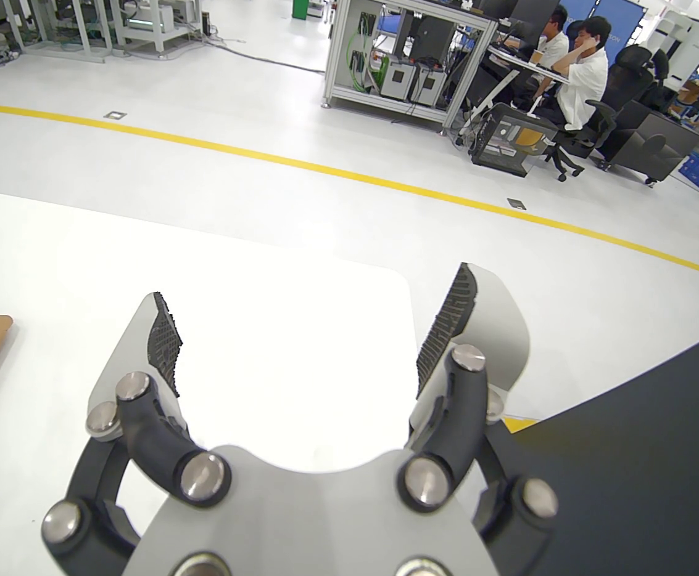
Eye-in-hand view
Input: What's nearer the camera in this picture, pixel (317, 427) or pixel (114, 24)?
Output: The closer one is pixel (317, 427).
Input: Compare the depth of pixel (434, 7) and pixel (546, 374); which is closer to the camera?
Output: Pixel (546, 374), by the look of it.
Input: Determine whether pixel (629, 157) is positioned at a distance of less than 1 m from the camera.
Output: nope
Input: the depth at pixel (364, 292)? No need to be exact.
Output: I'd say 0.4 m.
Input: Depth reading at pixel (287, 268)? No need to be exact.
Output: About 0.4 m.
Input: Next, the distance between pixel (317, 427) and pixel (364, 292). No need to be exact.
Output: Around 0.2 m.
